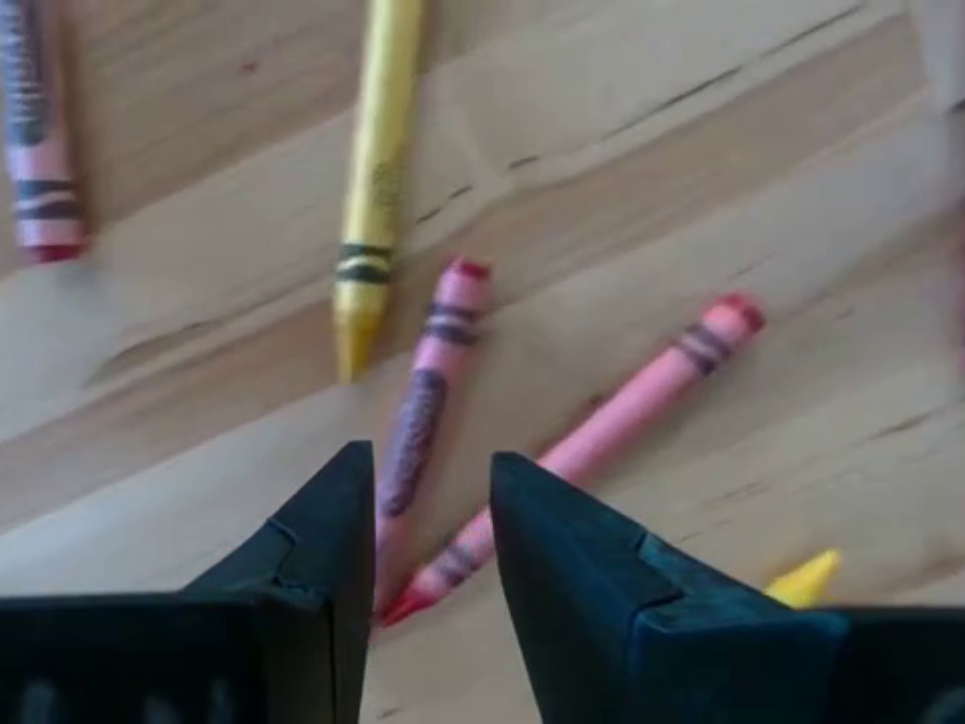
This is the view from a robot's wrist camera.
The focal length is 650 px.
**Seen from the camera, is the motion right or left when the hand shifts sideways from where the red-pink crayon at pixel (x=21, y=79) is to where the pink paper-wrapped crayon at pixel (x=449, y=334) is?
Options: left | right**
right

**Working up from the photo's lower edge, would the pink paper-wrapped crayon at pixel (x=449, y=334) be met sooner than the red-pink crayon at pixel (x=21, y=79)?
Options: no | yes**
yes

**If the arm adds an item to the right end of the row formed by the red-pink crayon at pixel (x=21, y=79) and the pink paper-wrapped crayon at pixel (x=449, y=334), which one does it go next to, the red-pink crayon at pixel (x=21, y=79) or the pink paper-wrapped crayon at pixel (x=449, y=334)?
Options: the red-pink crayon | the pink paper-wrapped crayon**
the pink paper-wrapped crayon

